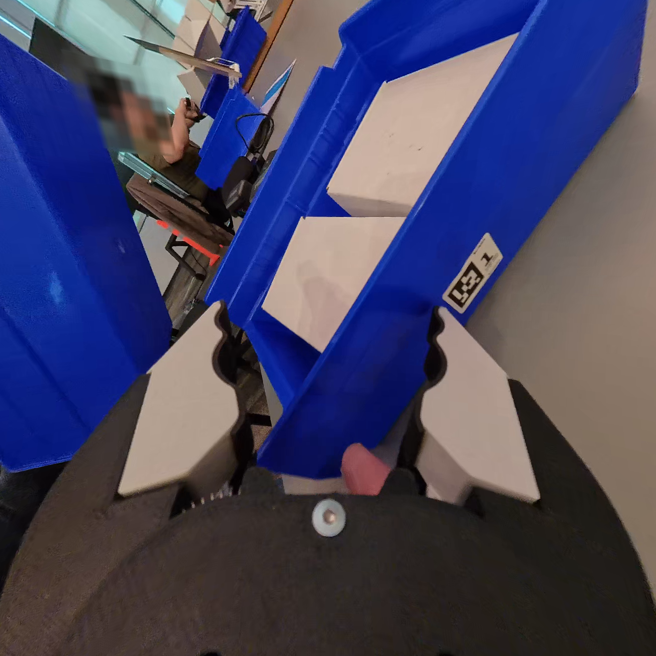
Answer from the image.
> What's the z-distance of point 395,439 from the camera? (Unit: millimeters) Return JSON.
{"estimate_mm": 195}
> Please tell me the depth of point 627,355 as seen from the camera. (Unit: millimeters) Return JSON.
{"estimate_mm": 125}
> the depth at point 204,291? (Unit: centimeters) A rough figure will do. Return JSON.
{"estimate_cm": 330}
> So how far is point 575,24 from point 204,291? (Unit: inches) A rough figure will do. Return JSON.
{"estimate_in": 141}
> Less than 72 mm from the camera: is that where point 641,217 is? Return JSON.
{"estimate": false}
